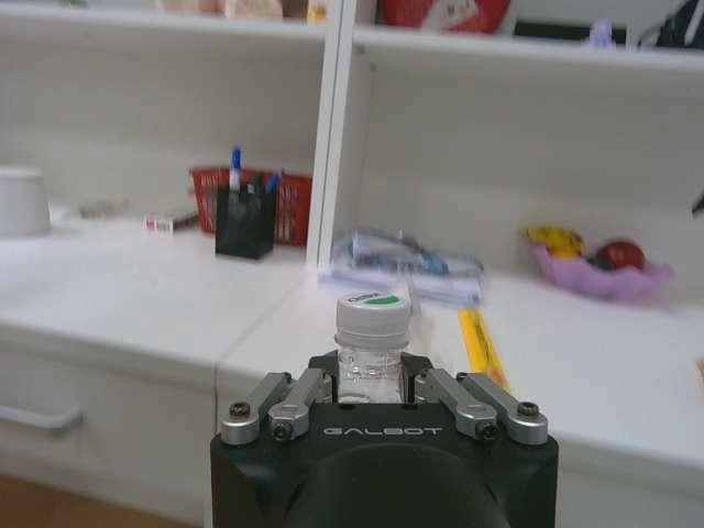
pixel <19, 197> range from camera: 641 millimetres
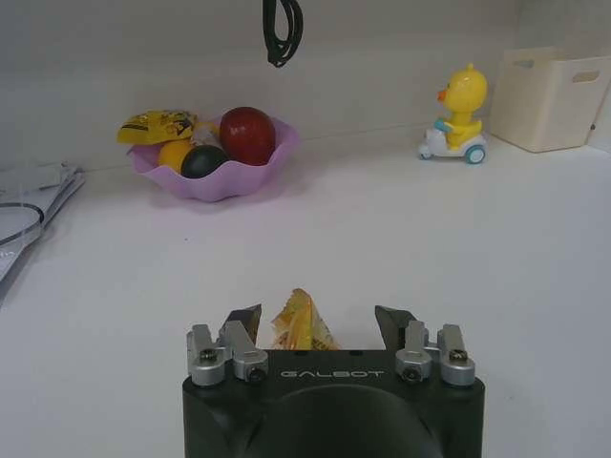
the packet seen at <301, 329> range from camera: 199 millimetres
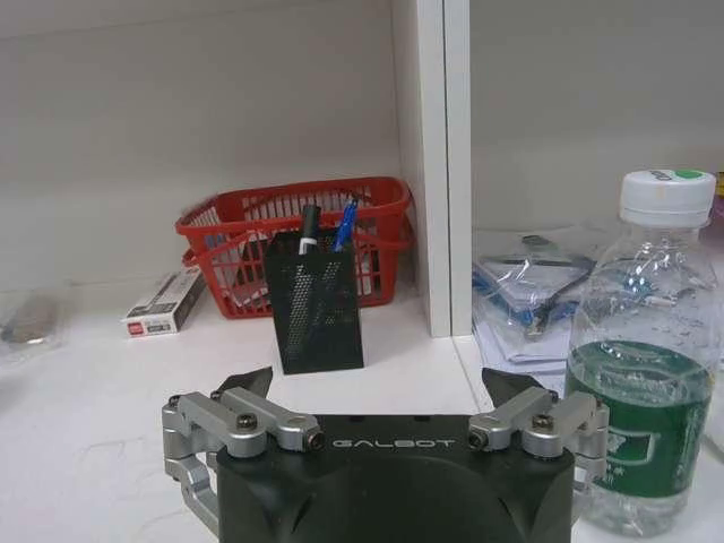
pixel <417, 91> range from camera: 355 millimetres
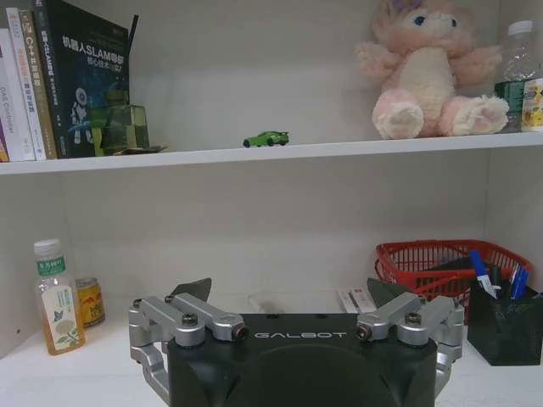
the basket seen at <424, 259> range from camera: 752 millimetres
